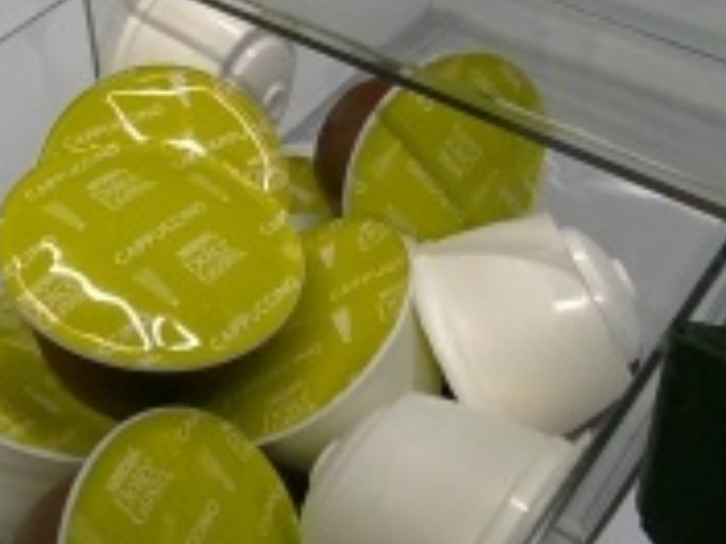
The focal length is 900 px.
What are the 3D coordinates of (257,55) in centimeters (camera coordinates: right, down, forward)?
(-2.5, -5.1, 21.4)

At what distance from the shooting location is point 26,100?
19.2 centimetres

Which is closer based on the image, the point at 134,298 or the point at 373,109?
the point at 134,298

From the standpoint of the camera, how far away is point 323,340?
16.0 cm

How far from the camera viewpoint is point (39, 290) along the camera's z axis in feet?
0.450

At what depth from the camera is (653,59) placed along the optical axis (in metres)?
0.191

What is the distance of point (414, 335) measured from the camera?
158mm

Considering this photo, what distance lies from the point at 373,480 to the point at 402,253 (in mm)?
49

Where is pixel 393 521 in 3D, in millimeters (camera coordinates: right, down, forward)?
(4, 36, 130)

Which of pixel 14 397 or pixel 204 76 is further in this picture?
pixel 204 76

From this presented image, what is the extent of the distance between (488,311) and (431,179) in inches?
1.75

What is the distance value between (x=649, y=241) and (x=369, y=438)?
0.193 meters

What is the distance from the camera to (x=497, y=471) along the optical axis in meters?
0.131

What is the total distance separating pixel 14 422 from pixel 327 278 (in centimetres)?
6.4

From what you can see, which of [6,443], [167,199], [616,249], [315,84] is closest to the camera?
[6,443]

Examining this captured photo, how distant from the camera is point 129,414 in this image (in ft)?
0.492

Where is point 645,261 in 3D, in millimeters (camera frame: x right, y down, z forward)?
(87, -3, 299)

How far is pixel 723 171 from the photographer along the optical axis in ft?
0.528

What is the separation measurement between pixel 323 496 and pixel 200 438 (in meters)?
0.022

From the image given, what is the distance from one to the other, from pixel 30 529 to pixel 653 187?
11.3 centimetres

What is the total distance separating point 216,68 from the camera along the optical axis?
0.208m

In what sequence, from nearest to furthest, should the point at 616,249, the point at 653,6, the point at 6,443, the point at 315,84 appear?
the point at 6,443 → the point at 315,84 → the point at 616,249 → the point at 653,6

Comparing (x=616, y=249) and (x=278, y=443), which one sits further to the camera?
(x=616, y=249)
